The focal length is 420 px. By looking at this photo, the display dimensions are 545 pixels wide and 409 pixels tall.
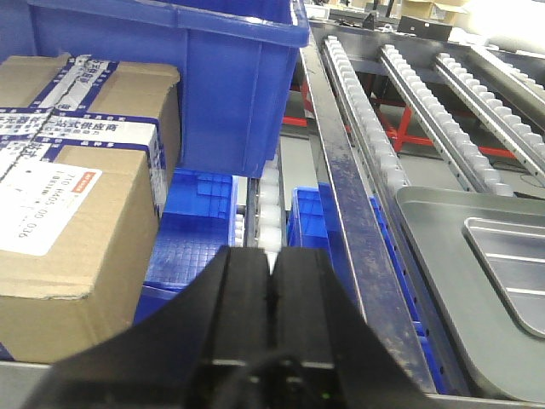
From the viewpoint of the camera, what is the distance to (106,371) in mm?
60

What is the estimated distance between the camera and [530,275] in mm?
391

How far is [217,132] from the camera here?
41.9cm

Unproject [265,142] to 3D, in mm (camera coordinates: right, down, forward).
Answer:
(3, -45, 433)

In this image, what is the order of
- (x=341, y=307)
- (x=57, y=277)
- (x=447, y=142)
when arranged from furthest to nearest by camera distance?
(x=447, y=142) > (x=57, y=277) > (x=341, y=307)

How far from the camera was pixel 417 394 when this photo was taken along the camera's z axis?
0.064 meters

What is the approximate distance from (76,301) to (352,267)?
21.7 centimetres

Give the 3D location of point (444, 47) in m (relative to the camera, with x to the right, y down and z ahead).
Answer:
(0.532, -0.407, 1.240)

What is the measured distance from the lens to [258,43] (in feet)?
1.208

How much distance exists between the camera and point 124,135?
0.286 m

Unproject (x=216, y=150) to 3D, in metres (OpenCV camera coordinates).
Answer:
(-0.045, -0.035, 0.408)

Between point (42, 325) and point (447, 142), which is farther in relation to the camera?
point (447, 142)

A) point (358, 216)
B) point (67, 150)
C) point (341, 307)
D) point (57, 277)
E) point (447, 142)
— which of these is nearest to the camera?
point (341, 307)

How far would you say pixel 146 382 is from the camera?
0.191ft

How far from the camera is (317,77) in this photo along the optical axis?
706mm

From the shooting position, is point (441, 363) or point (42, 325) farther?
point (441, 363)

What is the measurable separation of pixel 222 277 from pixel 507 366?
292mm

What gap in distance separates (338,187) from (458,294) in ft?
0.489

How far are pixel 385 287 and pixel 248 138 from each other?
207 millimetres

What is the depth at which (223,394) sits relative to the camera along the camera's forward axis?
0.237 feet

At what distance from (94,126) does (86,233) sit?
0.107 meters

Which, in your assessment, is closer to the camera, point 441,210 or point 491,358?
point 491,358
